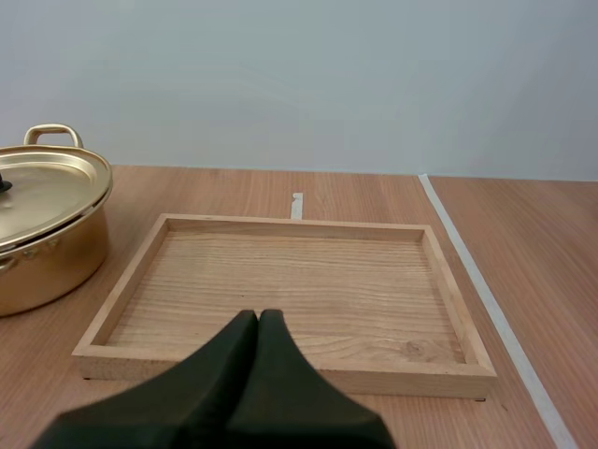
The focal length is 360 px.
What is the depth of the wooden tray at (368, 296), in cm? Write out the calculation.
Actual size ≈ 26.0 cm
Edges: (108, 296), (468, 312)
Size in pixels = √((468 - 108)² + (312 - 296)²) = 360 px
Depth = focal length · actual size / size in pixels = 360 · 26.0 / 360 = 26.0 cm
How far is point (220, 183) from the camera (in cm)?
44.7
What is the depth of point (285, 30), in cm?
38.3
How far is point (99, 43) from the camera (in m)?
0.395
